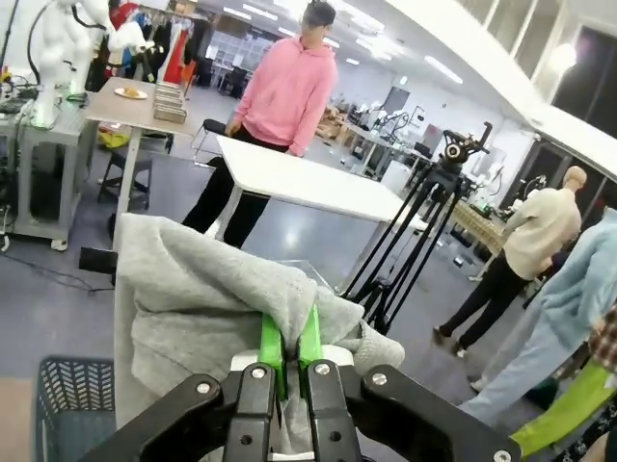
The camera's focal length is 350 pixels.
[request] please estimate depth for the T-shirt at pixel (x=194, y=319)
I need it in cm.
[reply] 13.3 centimeters
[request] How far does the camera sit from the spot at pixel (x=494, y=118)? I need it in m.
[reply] 5.045 meters
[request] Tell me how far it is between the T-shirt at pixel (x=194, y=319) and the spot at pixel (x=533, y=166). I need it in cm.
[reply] 585.4 centimeters
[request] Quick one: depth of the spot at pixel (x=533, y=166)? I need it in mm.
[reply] 4611 millimeters
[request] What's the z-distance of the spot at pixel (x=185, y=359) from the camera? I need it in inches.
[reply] 5.1 inches
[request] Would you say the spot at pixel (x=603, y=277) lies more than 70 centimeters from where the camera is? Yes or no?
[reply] yes
